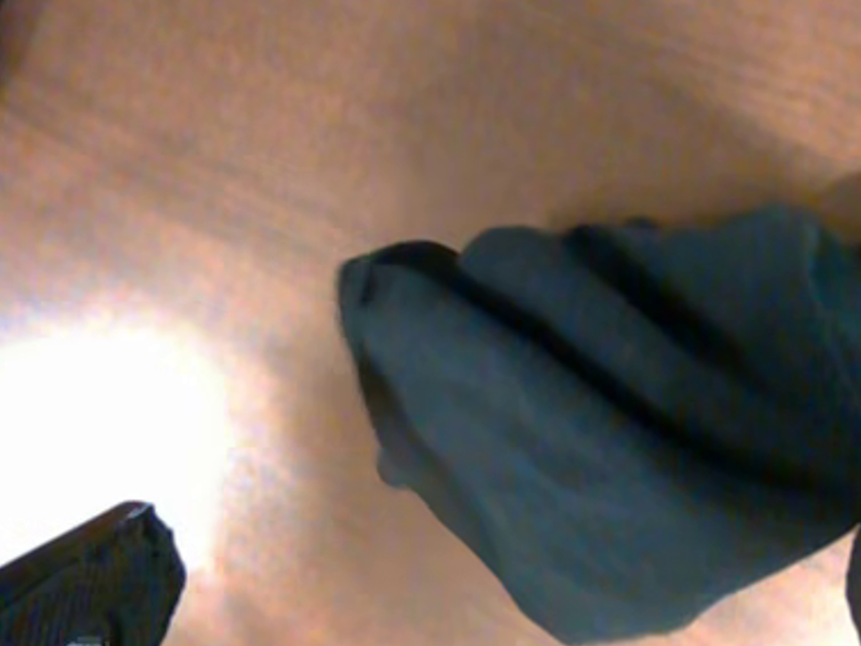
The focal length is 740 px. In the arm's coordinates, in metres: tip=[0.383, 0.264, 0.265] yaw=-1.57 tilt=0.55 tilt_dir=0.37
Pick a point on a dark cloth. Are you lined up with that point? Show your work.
Dark cloth: at (665, 398)
Spot straight below the gripper: (626, 396)
Offset right in the image: about 0.016 m
Offset up in the image: about 0.000 m
Image right, in the arm's axes = (cos(yaw), sin(yaw)) = (cos(-1.57), sin(-1.57)) = (0.001, -1.000)
Image up, in the arm's axes = (-sin(yaw), cos(yaw)) = (1.000, 0.001)
Move = offset right * image right + offset up * image up = 0.016 * (0.001, -1.000) + 0.000 * (1.000, 0.001) = (0.000, -0.016) m
New position = tip + move = (0.383, 0.264) + (0.000, -0.016) = (0.383, 0.248) m
Distance to move = sqrt(0.000^2 + (-0.016)^2) = 0.016 m
Lined up (within 0.02 m)? 0.016 < 0.02, so yes
